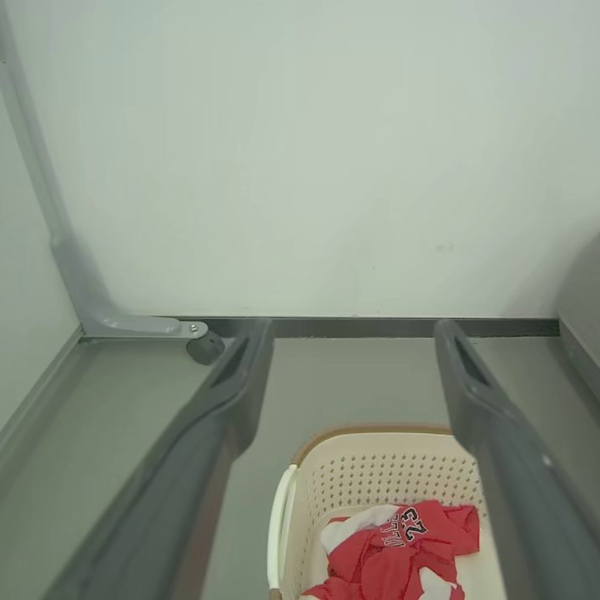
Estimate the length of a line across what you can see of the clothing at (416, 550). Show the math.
Actual span ≈ 18.3 cm
Edge pixels: (326, 550), (477, 550)
Span in pixels = 477 - 326 = 151 px
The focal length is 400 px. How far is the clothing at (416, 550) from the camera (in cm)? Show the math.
Distance from the camera = focal length · actual span / span in pixels = 400 · 18.3 / 151 = 48.5 cm
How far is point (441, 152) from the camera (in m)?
0.599
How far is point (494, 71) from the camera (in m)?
0.538
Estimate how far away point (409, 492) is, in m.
0.513
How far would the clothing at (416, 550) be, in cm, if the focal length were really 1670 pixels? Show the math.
Distance from the camera = focal length · actual span / span in pixels = 1670 · 18.3 / 151 = 202.4 cm
